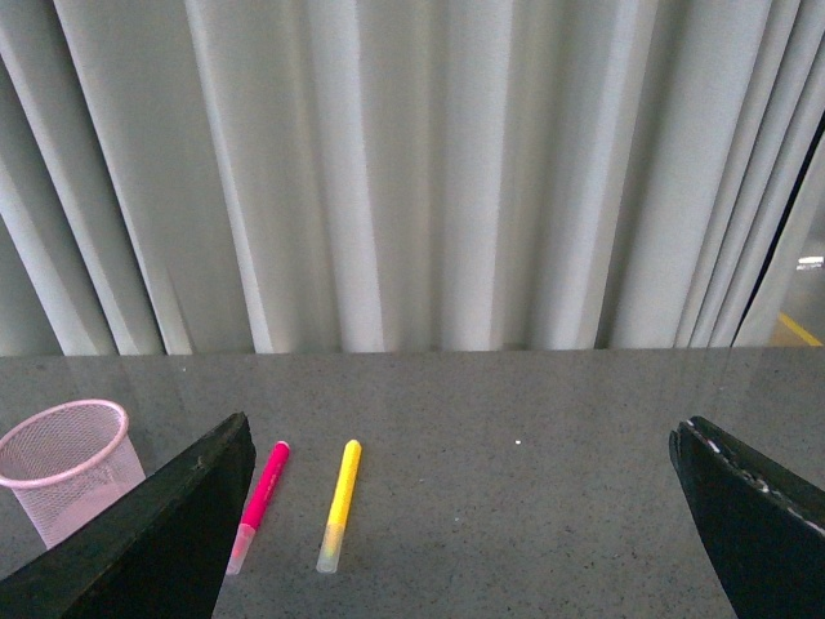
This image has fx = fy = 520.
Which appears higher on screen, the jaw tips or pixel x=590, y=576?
The jaw tips

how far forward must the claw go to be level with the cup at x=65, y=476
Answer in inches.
6.6 in

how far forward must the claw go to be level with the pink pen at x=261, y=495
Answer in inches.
9.1 in

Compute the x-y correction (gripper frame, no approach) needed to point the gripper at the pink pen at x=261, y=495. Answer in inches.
Left: 5.5 in, then down: 11.3 in

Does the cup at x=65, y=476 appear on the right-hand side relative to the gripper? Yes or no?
No

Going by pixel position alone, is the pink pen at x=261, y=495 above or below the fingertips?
Below

